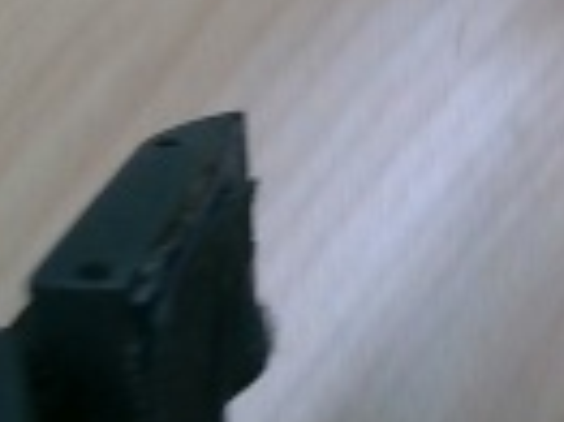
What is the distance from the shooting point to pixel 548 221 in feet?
0.52

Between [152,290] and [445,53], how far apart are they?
0.11 m

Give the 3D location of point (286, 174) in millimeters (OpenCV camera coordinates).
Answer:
(1, -7, 168)

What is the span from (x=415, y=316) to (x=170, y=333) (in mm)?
84

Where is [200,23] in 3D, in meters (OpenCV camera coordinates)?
(-0.015, -0.036, 0.182)

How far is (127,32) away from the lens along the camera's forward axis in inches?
7.22

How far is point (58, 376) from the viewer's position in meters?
0.07

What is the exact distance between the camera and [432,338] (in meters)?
0.15

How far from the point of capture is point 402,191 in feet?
0.54

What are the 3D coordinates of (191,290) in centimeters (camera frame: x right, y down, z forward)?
(-0.7, 0.7, 8.3)

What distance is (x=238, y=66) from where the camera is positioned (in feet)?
0.58

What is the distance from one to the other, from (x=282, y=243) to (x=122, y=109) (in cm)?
4.0

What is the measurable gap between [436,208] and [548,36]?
1.65 inches

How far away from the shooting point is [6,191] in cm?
17.3

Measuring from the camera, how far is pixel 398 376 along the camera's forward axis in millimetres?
151

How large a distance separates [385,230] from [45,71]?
7.1 cm

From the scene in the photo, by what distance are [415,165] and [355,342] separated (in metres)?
0.03

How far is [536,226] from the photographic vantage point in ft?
0.52
